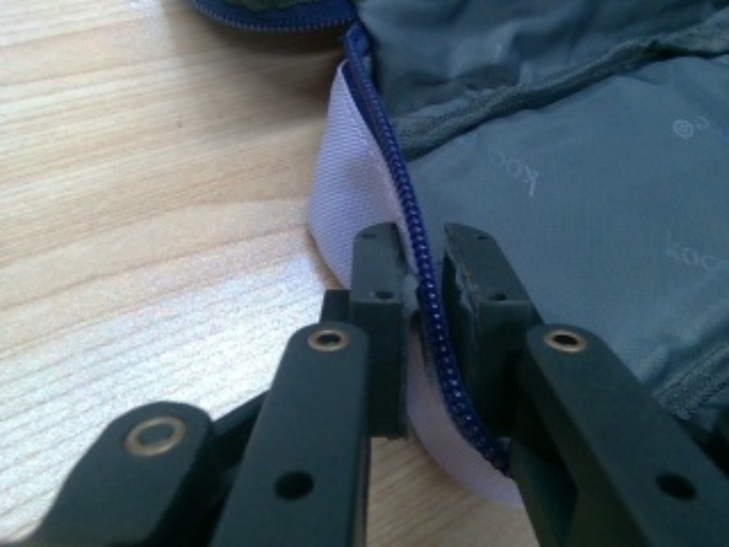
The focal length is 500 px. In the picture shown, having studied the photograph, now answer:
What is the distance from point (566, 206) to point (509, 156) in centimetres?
2.0

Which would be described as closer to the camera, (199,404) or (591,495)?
(591,495)

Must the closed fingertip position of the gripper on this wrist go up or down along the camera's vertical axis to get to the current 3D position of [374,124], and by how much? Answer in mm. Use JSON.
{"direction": "up", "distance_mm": 23}

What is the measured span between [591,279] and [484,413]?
0.181 feet

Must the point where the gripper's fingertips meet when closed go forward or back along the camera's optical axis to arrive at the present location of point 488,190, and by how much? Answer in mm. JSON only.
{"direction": "forward", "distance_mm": 18}

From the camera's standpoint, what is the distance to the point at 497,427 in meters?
0.082

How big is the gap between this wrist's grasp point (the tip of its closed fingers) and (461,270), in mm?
21

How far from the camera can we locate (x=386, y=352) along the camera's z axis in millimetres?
78

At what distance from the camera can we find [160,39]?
145mm

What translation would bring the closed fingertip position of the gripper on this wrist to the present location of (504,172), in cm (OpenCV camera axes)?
(2.7, -2.2, 2.1)

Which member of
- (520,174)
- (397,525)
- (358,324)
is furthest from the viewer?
(520,174)

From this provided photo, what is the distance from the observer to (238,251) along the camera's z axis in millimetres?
123

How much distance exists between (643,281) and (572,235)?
0.020 meters

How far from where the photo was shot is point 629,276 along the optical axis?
12.0 cm

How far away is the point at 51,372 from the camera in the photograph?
107 millimetres

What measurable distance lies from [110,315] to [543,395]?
9.4 cm

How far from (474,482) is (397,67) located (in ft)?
0.322

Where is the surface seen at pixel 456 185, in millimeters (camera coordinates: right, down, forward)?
(23, -22, 123)

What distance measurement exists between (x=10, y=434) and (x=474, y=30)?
0.147 metres

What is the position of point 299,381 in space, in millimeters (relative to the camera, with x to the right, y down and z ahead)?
(-8, 14, 65)

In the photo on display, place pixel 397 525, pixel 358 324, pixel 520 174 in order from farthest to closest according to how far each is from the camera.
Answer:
pixel 520 174 > pixel 397 525 > pixel 358 324

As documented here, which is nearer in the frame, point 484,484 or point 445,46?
point 484,484

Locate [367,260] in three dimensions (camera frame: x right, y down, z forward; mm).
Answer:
(1, -2, 90)

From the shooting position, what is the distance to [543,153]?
0.441 ft

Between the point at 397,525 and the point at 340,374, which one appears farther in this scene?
the point at 397,525

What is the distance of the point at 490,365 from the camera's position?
0.079m

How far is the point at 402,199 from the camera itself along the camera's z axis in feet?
0.302
